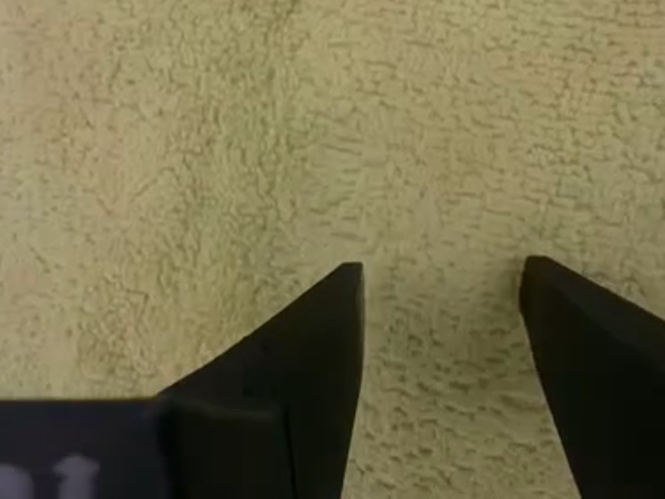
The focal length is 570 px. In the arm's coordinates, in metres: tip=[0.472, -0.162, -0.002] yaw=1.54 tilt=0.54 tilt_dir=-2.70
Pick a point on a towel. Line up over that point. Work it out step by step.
Towel: pixel (216, 75)
Spot straight below the gripper: (445, 285)
Gap right in the image ≈ -0.052 m
Gap up in the image ≈ 0.047 m
Image right, in the arm's axes = (cos(yaw), sin(yaw)) = (cos(1.54), sin(1.54)) = (0.031, 1.000)
Image up, in the arm's axes = (-sin(yaw), cos(yaw)) = (-1.000, 0.031)
Move = gap right × image right + gap up × image up = -0.052 × (0.031, 1.000) + 0.047 × (-1.000, 0.031) = (-0.049, -0.051) m
New position = tip + move = (0.472, -0.162) + (-0.049, -0.051) = (0.423, -0.213) m
Distance to move = √((-0.049)² + (-0.051)²) = 0.071 m
Lined up before moving (within 0.02 m)? 0.071 ≥ 0.02, so no
